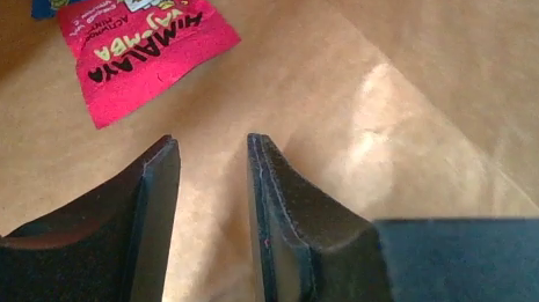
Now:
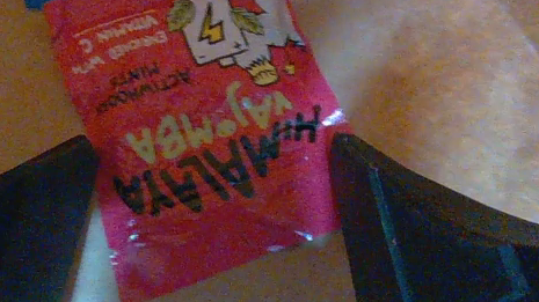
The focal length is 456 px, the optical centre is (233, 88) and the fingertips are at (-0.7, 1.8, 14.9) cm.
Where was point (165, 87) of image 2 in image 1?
[115, 26]
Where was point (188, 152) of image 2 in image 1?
[127, 49]
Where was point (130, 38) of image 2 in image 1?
[96, 11]
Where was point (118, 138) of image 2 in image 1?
[90, 54]
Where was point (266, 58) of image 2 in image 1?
out of view
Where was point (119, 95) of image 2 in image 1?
[91, 35]
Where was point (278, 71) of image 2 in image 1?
[176, 2]
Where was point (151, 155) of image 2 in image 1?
[107, 56]
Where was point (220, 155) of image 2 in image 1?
[143, 44]
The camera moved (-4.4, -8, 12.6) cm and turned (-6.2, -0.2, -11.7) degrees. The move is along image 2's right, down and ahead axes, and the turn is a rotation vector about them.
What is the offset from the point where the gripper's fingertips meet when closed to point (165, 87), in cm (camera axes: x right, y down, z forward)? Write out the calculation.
Same point in image 1: (115, 26)
Lens distortion: small
Corrected for the turn = (115, 26) rotated by (6.2, 0.2, 11.7) degrees = (134, -48)
Shift in y = -48 - 87 = -135 px
Pixels from centre = -48 - 88 = -136 px
Depth = (focal length · move down - pixels from centre · move ahead) / shift = (456 · (-8) - (-136) · 12.6) / (-135) = (-3648 - (-1713.6)) / (-135) = -1934.4 / (-135) = 14.3 cm
Right of the camera = (x - centre x) · depth / focal length = (165 - 233) · 14.3 / 456 = -2.1 cm
Down from the camera = (y - centre y) · depth / focal length = (87 - 88) · 14.3 / 456 = 0.0 cm
Offset = (right, down, depth) - fingertips = (-2.1, 0.0, 14.3) - (-0.7, 1.8, 14.9) = (-1.4, -1.8, -0.6) cm
If I closed now, would that point be between the fingertips? maybe
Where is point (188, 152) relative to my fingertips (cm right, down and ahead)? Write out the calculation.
Same point in image 1: (127, 49)
Lens distortion: small
Corrected for the turn = (127, 49) rotated by (6.2, 0.2, 11.7) degrees = (142, -22)
Shift in y = -22 - 152 = -174 px
Pixels from centre = -22 - 88 = -110 px
Depth = (focal length · move down - pixels from centre · move ahead) / shift = (456 · (-8) - (-110) · 12.6) / (-174) = (-3648 - (-1386)) / (-174) = -2262 / (-174) = 13.0 cm
Right of the camera = (x - centre x) · depth / focal length = (188 - 233) · 13.0 / 456 = -1.3 cm
Down from the camera = (y - centre y) · depth / focal length = (152 - 88) · 13.0 / 456 = 1.8 cm
Offset = (right, down, depth) - fingertips = (-1.3, 1.8, 13.0) - (-0.7, 1.8, 14.9) = (-0.6, 0.0, -1.9) cm
If I closed now, would that point be between the fingertips? maybe
